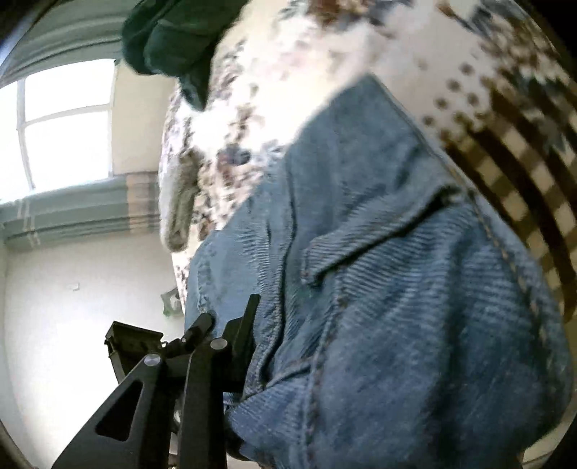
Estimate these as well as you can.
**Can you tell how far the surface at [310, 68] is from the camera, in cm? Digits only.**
27

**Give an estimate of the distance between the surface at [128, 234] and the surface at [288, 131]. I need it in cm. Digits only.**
266

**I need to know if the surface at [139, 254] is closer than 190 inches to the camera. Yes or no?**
yes

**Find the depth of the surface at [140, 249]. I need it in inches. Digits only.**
86

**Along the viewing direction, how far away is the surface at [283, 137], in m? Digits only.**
0.34

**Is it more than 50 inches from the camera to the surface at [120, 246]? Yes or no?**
yes

